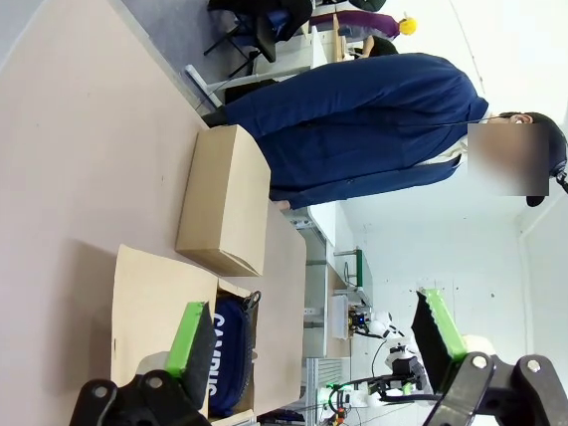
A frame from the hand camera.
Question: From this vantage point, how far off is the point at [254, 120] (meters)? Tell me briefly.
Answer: The point at [254, 120] is at a depth of 0.88 metres.

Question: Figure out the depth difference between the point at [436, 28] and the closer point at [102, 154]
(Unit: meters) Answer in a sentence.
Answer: In this image, the point at [436, 28] is behind the point at [102, 154] by roughly 1.99 metres.

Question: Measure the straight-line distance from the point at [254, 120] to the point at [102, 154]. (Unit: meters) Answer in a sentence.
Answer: Going straight from the point at [254, 120] to the point at [102, 154] covers 0.49 metres.

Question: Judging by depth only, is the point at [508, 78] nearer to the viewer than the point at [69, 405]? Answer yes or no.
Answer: No.

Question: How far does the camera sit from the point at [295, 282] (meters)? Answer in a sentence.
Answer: The camera sees the point at [295, 282] at a depth of 1.22 metres.

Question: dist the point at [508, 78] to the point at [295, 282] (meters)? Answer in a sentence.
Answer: The estimated distance from the point at [295, 282] to the point at [508, 78] is 2.56 metres.

